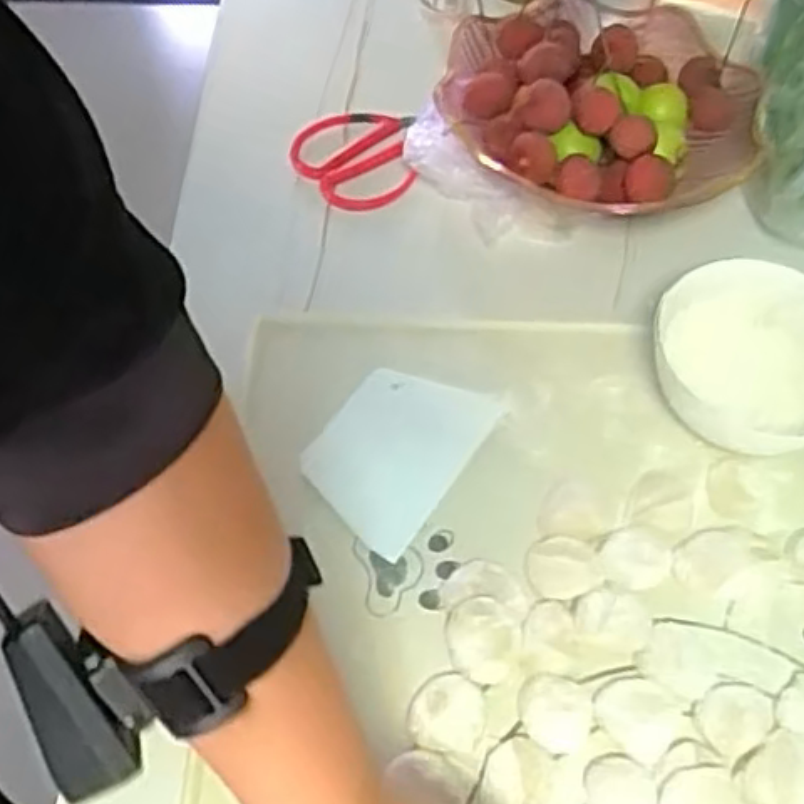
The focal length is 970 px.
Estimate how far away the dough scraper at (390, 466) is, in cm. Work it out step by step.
Edges: (480, 392), (367, 551)
Physical size: about 12.2 cm
Size in pixels = sqrt((480 - 367)^2 + (551 - 392)^2) = 195 px
Distance from the camera = focal length * physical size / size in pixels = 970 * 12.2 / 195 = 60.7 cm
